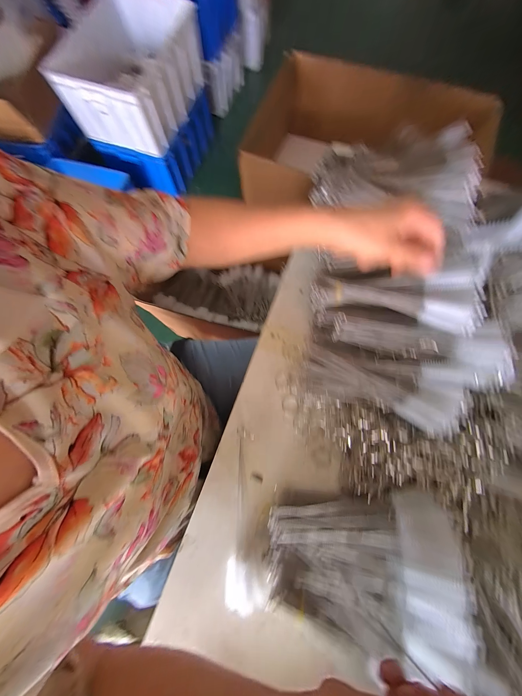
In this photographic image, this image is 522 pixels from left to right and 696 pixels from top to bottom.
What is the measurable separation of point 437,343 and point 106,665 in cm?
48.0

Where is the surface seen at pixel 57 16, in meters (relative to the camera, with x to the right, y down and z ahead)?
(-1.015, -1.656, 1.136)

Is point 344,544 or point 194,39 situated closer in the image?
point 344,544

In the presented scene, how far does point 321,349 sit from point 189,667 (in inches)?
13.79

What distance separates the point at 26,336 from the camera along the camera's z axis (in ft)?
0.491

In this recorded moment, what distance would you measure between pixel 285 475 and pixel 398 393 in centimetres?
18.9

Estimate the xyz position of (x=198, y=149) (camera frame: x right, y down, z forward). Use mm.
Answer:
(-360, -1139, 1304)

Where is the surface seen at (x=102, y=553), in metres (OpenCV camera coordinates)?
(-0.116, 0.151, 0.167)

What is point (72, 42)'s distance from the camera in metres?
1.153

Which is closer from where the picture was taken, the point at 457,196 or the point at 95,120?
the point at 457,196

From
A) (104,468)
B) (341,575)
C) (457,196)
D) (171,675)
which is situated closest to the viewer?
(104,468)

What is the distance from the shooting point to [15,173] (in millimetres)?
154

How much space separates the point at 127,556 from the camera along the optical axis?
0.189m

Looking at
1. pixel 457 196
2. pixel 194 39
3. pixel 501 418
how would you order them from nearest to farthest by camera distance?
pixel 501 418 → pixel 457 196 → pixel 194 39

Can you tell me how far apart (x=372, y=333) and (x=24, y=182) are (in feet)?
1.221

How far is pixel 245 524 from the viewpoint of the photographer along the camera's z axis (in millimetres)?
298

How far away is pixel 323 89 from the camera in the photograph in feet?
2.543

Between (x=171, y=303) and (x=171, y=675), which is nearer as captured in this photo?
(x=171, y=675)

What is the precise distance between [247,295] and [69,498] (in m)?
0.813

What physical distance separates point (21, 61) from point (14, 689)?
2.340 m

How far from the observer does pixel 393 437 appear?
29.2cm

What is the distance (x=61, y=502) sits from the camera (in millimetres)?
150

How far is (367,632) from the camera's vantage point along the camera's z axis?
24.1cm
